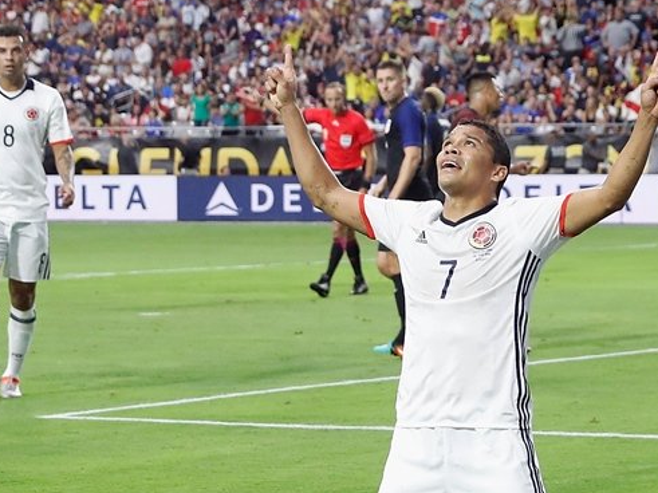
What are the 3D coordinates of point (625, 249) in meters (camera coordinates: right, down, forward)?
(4.26, 0.05, 27.52)

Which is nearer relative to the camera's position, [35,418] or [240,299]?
[35,418]

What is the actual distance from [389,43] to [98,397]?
28.0m

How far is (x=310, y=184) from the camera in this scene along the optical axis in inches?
266

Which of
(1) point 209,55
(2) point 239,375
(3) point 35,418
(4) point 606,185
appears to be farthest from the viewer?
(1) point 209,55

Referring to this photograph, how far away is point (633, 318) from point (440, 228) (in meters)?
11.7

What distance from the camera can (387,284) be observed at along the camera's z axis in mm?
22097

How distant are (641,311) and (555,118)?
1818 centimetres

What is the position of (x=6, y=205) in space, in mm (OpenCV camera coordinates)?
(-2069, -261, 12431)

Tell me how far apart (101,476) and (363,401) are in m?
3.11

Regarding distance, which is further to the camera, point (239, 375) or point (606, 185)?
point (239, 375)

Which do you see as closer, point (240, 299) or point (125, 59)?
point (240, 299)

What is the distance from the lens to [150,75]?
42.6m

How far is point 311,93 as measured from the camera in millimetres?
39785

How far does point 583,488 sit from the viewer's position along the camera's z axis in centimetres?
876

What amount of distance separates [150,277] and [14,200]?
1121 centimetres

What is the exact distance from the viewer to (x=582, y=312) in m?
18.5

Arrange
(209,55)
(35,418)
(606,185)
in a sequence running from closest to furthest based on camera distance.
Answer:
(606,185) < (35,418) < (209,55)

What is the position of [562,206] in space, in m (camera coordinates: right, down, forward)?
(0.77, -0.13, 6.36)

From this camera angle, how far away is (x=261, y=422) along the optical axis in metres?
11.3

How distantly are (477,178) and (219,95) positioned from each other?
34338mm

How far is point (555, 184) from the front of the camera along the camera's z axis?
109 feet

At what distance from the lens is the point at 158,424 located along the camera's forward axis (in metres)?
11.3
